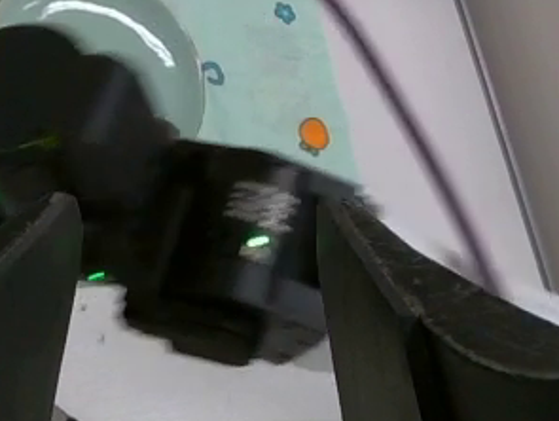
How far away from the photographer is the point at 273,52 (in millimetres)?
744

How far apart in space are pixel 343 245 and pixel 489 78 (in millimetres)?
932

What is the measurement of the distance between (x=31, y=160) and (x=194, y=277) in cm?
7.7

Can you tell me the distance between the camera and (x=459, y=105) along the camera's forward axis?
2.974 ft

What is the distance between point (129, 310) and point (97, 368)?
11.40 inches

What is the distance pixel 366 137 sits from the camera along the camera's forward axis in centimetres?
79.4

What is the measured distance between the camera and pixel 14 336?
10.4cm

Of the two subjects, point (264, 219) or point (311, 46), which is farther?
point (311, 46)

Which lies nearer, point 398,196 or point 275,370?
point 275,370

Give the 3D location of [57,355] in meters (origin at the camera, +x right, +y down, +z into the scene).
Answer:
(-0.039, 0.025, 0.130)

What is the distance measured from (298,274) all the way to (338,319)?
0.549ft

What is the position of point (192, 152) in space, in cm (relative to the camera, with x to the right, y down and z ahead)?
(-3.7, -2.5, 31.1)

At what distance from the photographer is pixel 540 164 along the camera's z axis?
0.964 m

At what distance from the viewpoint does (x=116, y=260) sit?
29.1cm

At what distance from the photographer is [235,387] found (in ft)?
2.056

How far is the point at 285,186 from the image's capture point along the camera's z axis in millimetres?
303

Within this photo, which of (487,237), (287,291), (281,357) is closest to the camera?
(287,291)

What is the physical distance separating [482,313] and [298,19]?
28.44 inches

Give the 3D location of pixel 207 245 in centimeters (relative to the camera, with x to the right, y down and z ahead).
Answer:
(-2.8, 1.3, 28.8)

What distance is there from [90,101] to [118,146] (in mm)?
22

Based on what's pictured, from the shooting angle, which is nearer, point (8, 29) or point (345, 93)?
point (8, 29)

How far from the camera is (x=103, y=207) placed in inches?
10.58

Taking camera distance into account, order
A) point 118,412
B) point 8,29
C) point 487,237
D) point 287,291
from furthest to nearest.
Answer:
point 487,237 → point 118,412 → point 287,291 → point 8,29
